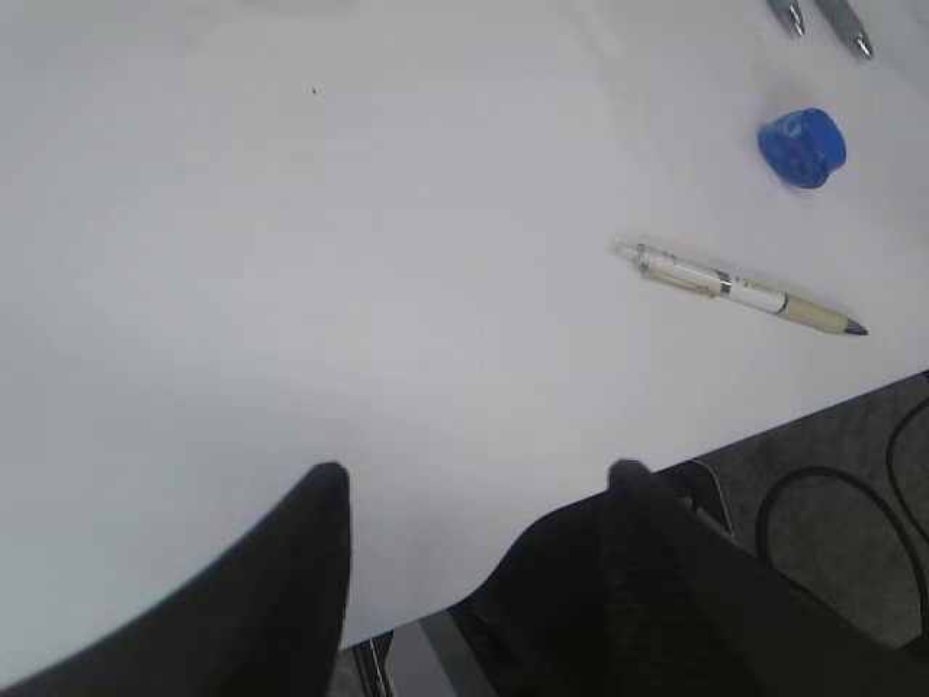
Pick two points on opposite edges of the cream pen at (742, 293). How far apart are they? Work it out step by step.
Physical size ~ 14.7 cm
Opposite edges: (615, 251), (866, 334)
Size in the image = sqrt((866 - 615)**2 + (334 - 251)**2) = 264 px
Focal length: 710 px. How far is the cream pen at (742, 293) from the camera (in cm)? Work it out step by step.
Distance = focal length * physical size / size in the image = 710 * 14.7 / 264 = 39.5 cm
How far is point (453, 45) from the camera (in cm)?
35.7
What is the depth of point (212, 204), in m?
0.33
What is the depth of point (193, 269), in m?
0.32
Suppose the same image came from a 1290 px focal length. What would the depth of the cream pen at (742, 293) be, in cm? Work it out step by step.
Distance = focal length * physical size / size in the image = 1290 * 14.7 / 264 = 71.8 cm
